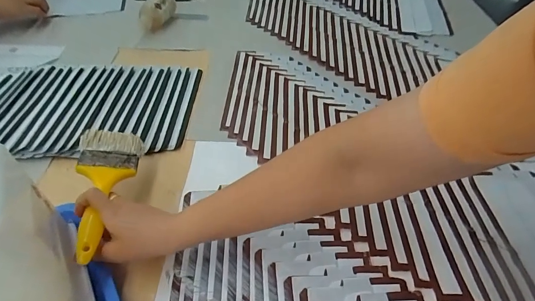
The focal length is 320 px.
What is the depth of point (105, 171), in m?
0.387
